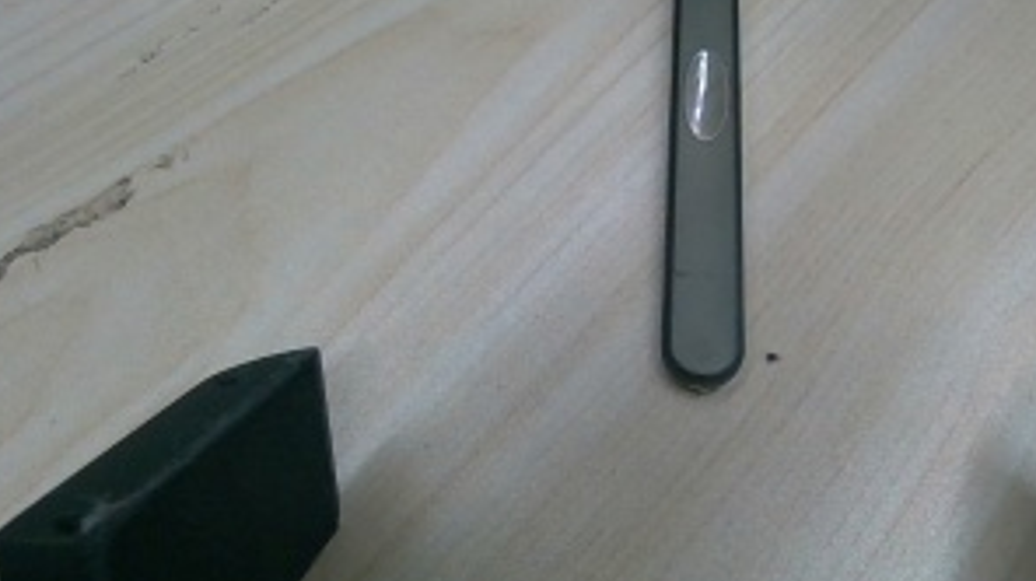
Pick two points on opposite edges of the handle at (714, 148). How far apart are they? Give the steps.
True size ≈ 1.1 cm
Edge pixels: (671, 148), (741, 148)
Apparent size = 741 - 671 = 70 px
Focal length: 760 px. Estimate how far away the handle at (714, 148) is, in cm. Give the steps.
Distance = focal length · true size / apparent size = 760 · 1.1 / 70 = 11.9 cm
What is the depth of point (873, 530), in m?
0.10
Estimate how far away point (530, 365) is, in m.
0.11
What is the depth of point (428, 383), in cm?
10.7
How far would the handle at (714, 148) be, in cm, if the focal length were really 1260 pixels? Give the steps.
Distance = focal length · true size / apparent size = 1260 · 1.1 / 70 = 19.8 cm
